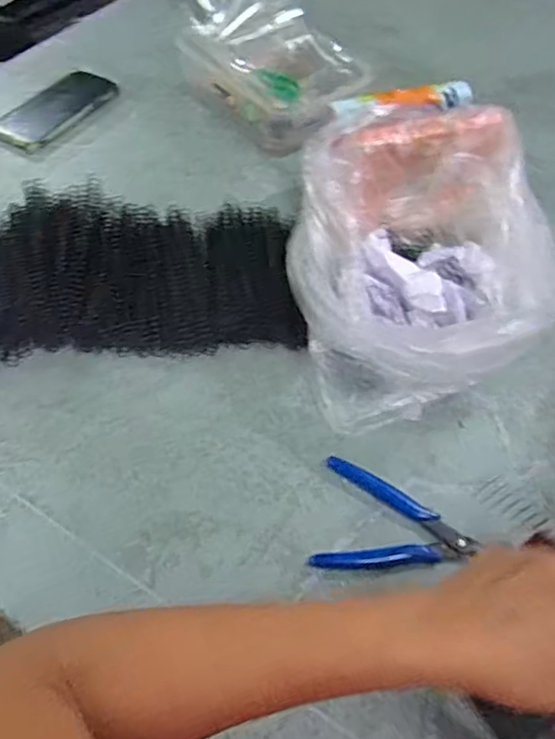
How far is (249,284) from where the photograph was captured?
56.2 cm

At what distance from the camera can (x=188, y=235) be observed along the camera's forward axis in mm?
577

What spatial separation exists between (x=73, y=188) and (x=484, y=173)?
0.389m

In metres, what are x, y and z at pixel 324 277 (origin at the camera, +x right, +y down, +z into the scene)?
(0.041, -0.081, 0.531)

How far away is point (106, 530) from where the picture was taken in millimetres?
446

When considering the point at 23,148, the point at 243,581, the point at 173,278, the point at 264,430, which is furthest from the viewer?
the point at 23,148

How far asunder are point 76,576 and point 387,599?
9.25 inches

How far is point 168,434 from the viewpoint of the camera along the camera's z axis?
493mm

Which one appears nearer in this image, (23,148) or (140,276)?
(140,276)

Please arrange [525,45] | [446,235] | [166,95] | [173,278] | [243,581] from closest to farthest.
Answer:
[243,581] → [173,278] → [446,235] → [166,95] → [525,45]

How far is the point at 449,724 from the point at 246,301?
35.8cm

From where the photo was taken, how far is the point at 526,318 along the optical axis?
467 millimetres

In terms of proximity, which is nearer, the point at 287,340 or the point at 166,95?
the point at 287,340

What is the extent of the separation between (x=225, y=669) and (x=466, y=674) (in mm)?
112

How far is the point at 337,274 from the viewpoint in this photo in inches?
20.76

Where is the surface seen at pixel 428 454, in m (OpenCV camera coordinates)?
(0.122, 0.069, 0.501)

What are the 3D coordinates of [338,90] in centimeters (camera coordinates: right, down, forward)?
(7.2, -34.0, 72.8)

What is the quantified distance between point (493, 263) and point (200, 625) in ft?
1.289

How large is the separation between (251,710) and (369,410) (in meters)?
0.270

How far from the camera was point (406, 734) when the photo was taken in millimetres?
388

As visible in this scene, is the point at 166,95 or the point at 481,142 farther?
the point at 166,95

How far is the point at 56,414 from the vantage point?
0.499 m

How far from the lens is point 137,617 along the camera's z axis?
0.949ft
